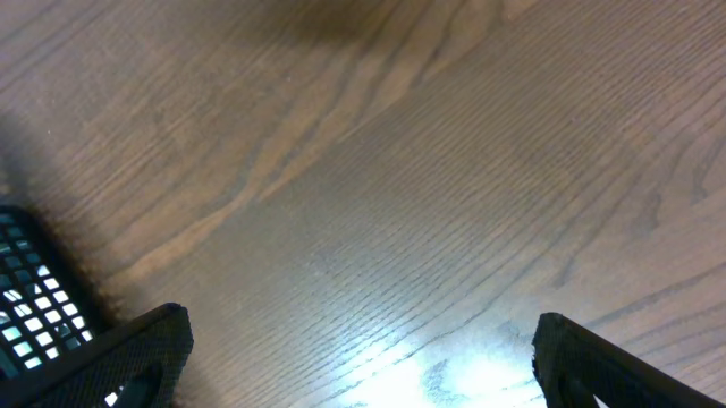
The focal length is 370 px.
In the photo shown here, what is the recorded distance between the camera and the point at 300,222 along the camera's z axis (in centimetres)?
28.1

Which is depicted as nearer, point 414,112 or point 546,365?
point 546,365

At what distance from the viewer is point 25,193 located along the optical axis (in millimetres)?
299

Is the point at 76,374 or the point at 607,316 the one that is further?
the point at 607,316

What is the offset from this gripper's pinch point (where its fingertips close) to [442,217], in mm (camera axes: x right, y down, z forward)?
(61, -24, 176)

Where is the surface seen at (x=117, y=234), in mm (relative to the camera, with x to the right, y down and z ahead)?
(-196, 26, 295)

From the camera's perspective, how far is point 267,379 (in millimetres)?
294

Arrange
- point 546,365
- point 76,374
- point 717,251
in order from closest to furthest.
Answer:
point 76,374 < point 546,365 < point 717,251

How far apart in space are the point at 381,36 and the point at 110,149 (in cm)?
22.9

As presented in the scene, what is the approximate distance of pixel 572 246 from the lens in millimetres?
264

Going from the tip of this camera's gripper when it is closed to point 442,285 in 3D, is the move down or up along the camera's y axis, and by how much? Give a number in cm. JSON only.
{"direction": "down", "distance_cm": 2.7}

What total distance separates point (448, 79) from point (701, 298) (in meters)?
0.24

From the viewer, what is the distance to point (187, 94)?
281 millimetres

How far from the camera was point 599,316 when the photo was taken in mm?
266

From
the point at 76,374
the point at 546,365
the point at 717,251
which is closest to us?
the point at 76,374

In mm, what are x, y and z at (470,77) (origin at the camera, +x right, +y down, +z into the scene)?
(79, -89, 261)

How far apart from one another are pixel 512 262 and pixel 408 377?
0.12 meters

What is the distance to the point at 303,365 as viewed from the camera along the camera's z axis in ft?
0.95

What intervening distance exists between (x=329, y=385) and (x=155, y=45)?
297 mm

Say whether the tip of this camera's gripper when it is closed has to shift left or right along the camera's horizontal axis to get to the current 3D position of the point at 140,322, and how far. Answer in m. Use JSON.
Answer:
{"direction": "left", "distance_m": 0.049}

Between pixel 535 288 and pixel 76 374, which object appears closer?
pixel 76 374

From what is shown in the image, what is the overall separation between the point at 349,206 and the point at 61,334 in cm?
22.8

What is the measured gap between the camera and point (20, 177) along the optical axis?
29.9cm

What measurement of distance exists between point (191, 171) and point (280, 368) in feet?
0.56

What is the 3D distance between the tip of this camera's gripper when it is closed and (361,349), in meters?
0.21

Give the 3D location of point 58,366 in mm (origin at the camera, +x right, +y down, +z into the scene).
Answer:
(-52, 29, 63)

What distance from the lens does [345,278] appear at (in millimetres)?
281
